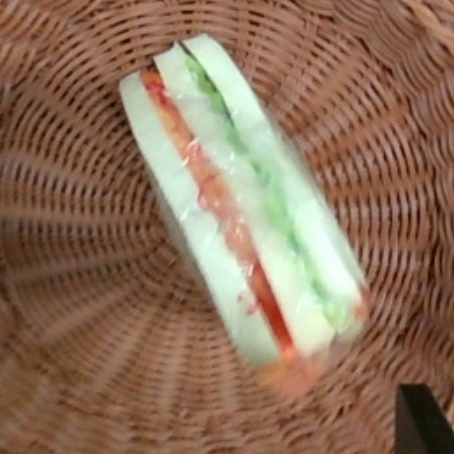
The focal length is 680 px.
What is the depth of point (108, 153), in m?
0.322
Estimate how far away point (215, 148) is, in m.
0.253
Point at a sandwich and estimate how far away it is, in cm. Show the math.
Pixel: (266, 245)
Opposite edges: (186, 246), (313, 182)
Size in pixels = √((313 - 186)² + (246 - 182)²) = 142 px
True size ≈ 5.0 cm
Depth = focal length · true size / size in pixels = 680 · 5.0 / 142 = 23.9 cm
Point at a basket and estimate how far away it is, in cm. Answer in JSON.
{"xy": [29, 282], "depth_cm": 33.5}
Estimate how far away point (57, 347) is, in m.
0.339
